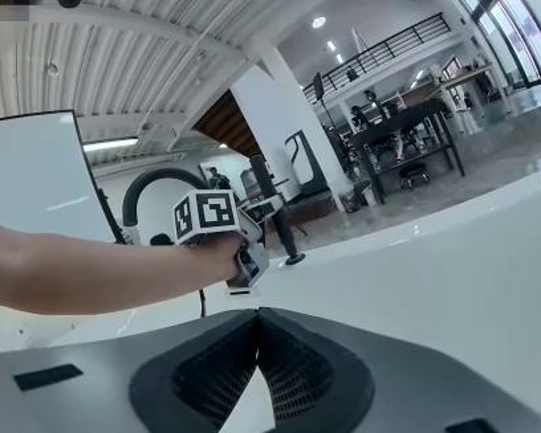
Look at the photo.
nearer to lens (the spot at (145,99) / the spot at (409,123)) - The spot at (409,123)
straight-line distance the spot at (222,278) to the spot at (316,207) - 277 cm
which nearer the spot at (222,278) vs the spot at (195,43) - The spot at (222,278)
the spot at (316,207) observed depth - 294 cm
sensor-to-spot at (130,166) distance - 363 cm
